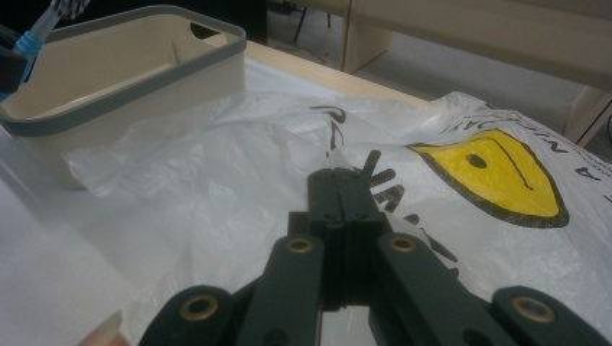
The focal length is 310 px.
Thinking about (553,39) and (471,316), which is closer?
(471,316)

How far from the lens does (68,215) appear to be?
290 millimetres

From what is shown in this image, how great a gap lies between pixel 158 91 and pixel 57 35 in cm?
18.6

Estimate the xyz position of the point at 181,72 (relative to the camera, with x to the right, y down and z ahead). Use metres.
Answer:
(-0.131, -0.106, 0.330)

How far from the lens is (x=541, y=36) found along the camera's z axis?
50.15 inches

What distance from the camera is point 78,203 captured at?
301 mm

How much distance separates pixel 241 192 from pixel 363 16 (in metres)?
1.659

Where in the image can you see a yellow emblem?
(497, 179)

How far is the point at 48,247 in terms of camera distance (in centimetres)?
26.6

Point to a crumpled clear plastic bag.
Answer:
(233, 165)

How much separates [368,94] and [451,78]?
1.796m

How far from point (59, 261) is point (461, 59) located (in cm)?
250.2

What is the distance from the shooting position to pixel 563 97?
74.45 inches

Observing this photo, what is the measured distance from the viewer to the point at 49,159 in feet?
0.922

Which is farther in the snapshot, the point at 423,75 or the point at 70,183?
the point at 423,75

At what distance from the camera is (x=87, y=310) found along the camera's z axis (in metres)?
0.230

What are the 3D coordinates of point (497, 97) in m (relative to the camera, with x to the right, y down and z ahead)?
(1.146, -0.454, 1.864)

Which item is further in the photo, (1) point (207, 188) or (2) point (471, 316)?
(1) point (207, 188)

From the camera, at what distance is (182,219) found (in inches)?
11.49
